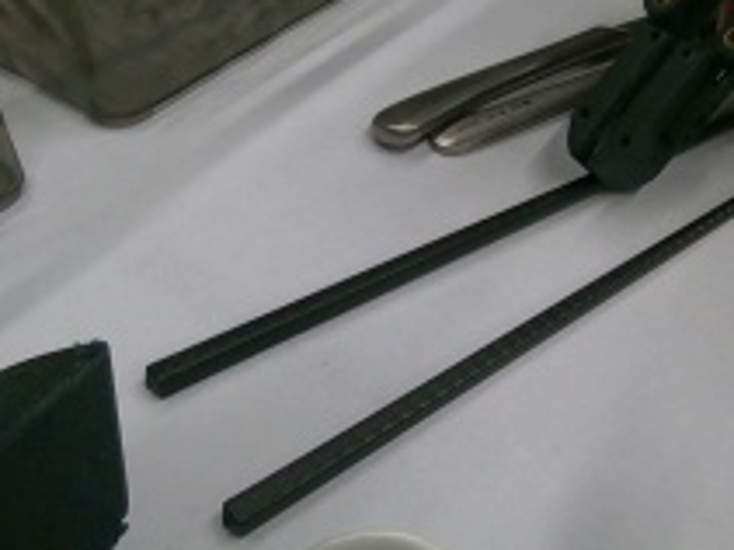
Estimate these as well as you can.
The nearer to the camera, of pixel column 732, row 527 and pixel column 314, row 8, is pixel column 732, row 527.
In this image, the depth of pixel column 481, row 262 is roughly eight inches.
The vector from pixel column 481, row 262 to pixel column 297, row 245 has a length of two inches.
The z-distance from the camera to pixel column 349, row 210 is eight inches.
